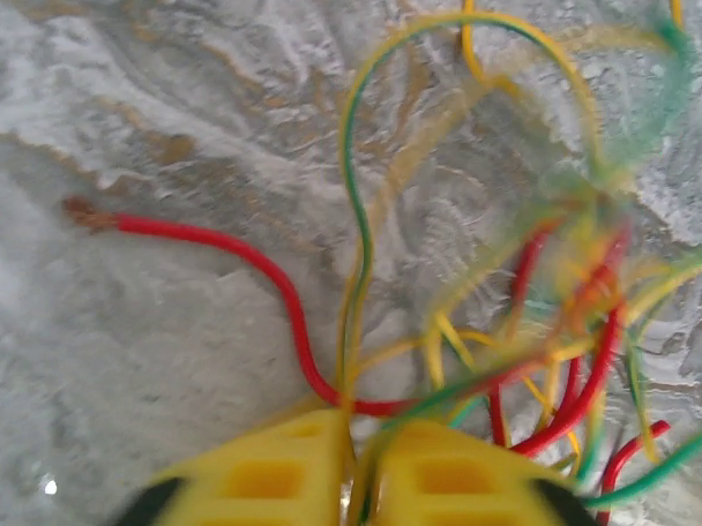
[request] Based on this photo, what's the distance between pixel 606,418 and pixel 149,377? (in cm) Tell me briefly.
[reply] In the real scene, pixel 606,418 and pixel 149,377 are separated by 12.1 centimeters, point to point.
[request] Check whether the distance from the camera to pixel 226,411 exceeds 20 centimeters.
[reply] no
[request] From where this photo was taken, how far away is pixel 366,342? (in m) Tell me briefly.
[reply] Pixel 366,342 lies at roughly 0.097 meters from the camera.
